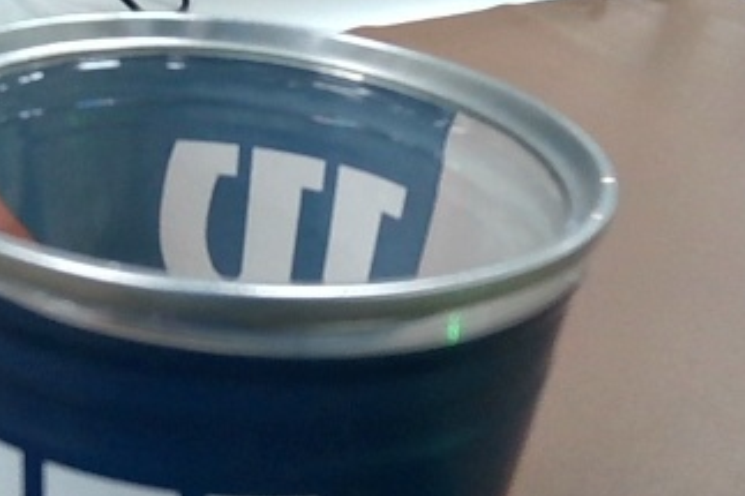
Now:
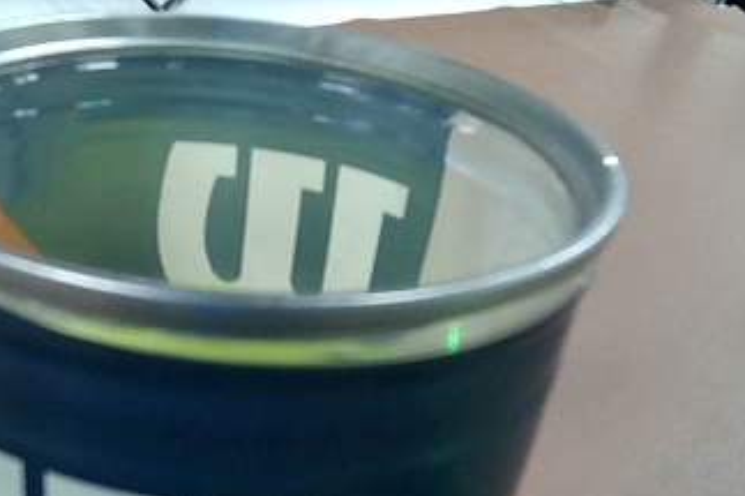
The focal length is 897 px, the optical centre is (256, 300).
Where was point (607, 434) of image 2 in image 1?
[634, 449]
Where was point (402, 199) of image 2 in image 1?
moved
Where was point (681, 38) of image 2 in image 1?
[680, 26]
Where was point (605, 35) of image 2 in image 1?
[603, 28]
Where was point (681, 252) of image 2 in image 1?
[695, 253]
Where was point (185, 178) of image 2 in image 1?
moved
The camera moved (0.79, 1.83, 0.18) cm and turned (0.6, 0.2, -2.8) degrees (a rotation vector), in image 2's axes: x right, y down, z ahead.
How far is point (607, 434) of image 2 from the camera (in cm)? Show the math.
In image 1: (634, 449)
Lens distortion: small
Corrected for the turn = (634, 449) rotated by (-0.6, -0.2, 2.8) degrees = (623, 477)
Parallax in y = 477 − 434 = 43 px
Pixels from centre = 477 − 300 = 177 px
Depth = (focal length × move down − pixels from centre × move ahead) / parallax = (897 × 1.83 − 177 × 0.18) / 43 = (1641.51 − 31.86) / 43 = 1609.65 / 43 = 37.4 cm
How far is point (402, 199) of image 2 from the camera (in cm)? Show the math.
In image 1: it moved, so can't triangulate
Estimated depth ≈ 12.3 cm
